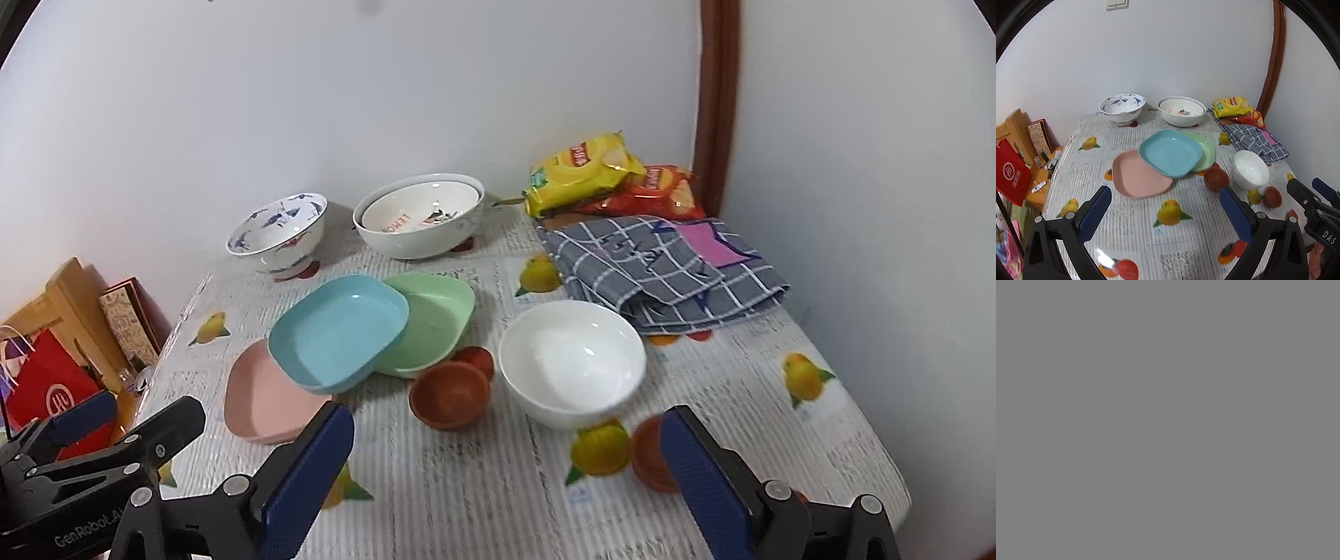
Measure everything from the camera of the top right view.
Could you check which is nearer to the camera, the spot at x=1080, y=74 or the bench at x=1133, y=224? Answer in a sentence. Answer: Measured from the camera, the closer of the spot at x=1080, y=74 and the bench at x=1133, y=224 is the bench at x=1133, y=224.
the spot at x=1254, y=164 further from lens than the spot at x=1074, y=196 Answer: Yep
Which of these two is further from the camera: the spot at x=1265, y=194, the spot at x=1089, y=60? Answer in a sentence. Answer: For the spot at x=1265, y=194 versus the spot at x=1089, y=60, the deeper object is the spot at x=1089, y=60.
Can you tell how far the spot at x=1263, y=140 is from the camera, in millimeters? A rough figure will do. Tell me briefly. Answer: The spot at x=1263, y=140 lies at roughly 442mm from the camera.
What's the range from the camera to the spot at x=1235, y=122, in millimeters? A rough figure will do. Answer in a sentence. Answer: Seen from the camera, the spot at x=1235, y=122 lies at a depth of 566mm.
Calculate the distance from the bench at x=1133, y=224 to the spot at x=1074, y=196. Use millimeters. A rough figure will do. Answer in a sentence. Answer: The estimated distance from the spot at x=1074, y=196 to the bench at x=1133, y=224 is 175mm.
